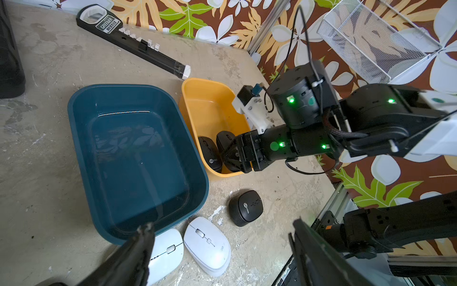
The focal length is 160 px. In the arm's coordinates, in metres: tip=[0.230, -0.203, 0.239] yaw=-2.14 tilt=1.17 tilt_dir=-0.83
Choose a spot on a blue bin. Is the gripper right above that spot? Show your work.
Blue bin: pixel (138, 148)
Where the gripper would land: (154, 252)
Gap right in the picture ≈ -0.068 m
Gap up in the picture ≈ 0.156 m
Picture right, in the arm's axes = (cos(yaw), sin(yaw)) = (cos(-2.14), sin(-2.14)) = (-0.539, -0.842)
Picture up, in the arm's axes = (-sin(yaw), cos(yaw)) = (0.842, -0.539)
Move = gap right × picture right + gap up × picture up = -0.068 × (-0.539, -0.842) + 0.156 × (0.842, -0.539) = (0.168, -0.027) m
Goal = tip + move = (0.230, -0.203) + (0.168, -0.027) = (0.398, -0.230) m
Distance to move = √(0.168² + (-0.027)²) = 0.170 m
Lined up (within 0.02 m)? 0.170 ≥ 0.02, so no
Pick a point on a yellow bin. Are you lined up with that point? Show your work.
Yellow bin: pixel (210, 109)
Where the gripper would land: (154, 252)
Gap right in the picture ≈ 0.072 m
Gap up in the picture ≈ 0.327 m
Picture right, in the arm's axes = (cos(yaw), sin(yaw)) = (cos(-2.14), sin(-2.14)) = (-0.539, -0.842)
Picture up, in the arm's axes = (-sin(yaw), cos(yaw)) = (0.842, -0.539)
Move = gap right × picture right + gap up × picture up = 0.072 × (-0.539, -0.842) + 0.327 × (0.842, -0.539) = (0.237, -0.237) m
Goal = tip + move = (0.230, -0.203) + (0.237, -0.237) = (0.467, -0.440) m
Distance to move = √(0.237² + (-0.237)²) = 0.335 m
Lined up (within 0.02 m)? 0.335 ≥ 0.02, so no
